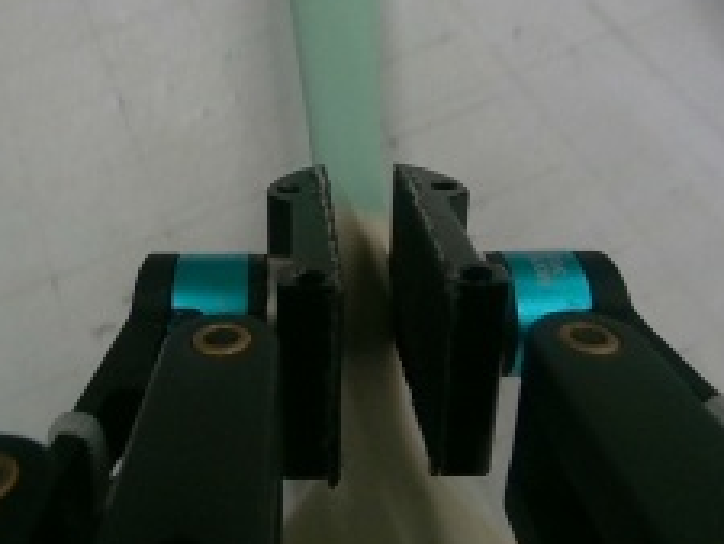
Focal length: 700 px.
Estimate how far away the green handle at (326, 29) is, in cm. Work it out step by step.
Actual size ≈ 1.8 cm
Edges: (298, 33), (377, 23)
Size in the image = √((377 - 298)² + (33 - 23)²) = 80 px
Distance from the camera = focal length × actual size / size in the image = 700 × 1.8 / 80 = 15.8 cm
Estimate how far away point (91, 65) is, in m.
0.160
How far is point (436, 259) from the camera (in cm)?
8.0
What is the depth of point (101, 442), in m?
0.066
